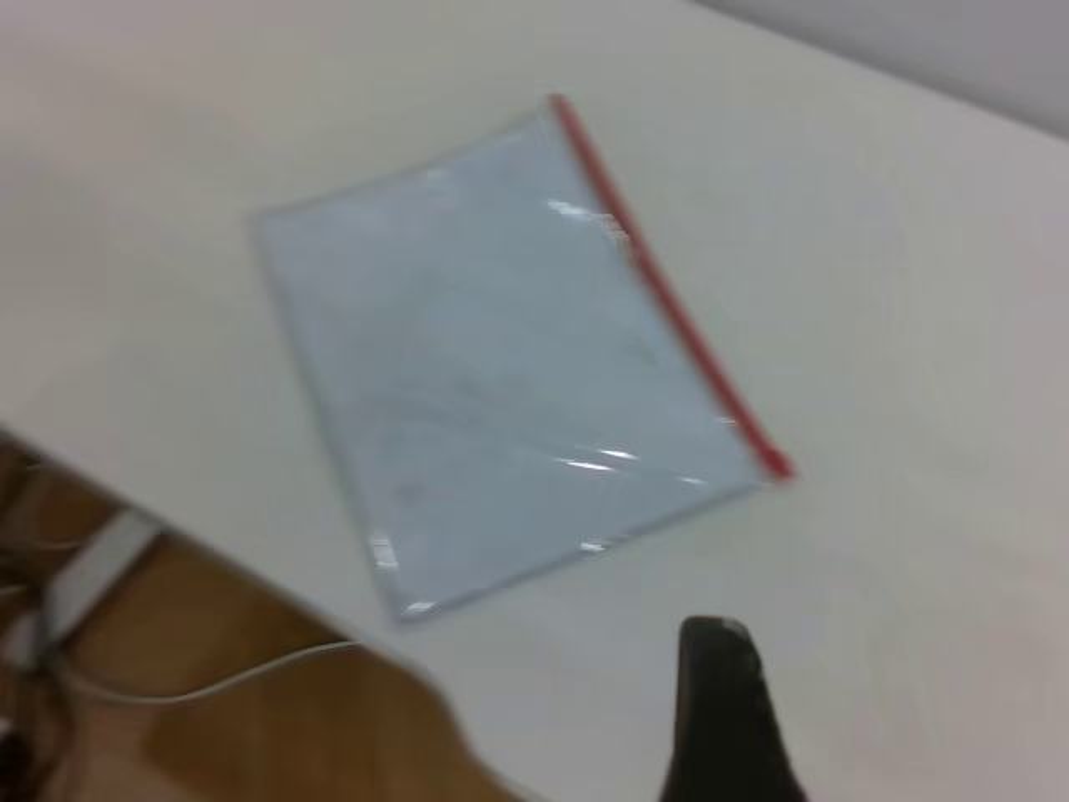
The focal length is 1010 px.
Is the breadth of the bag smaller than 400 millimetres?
yep
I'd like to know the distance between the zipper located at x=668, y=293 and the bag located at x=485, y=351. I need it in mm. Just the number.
125
